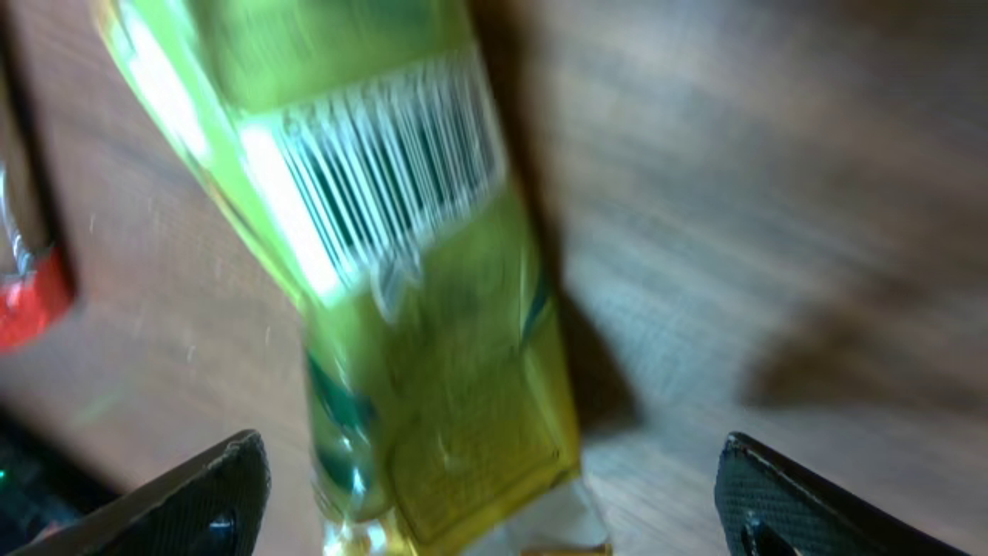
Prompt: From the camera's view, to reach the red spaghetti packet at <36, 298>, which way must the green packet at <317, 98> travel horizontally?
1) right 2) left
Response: 2) left

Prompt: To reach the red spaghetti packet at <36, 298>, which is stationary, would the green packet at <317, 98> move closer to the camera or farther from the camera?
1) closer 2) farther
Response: 2) farther

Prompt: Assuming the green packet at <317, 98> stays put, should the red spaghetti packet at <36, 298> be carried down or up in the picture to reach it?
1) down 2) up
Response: 2) up

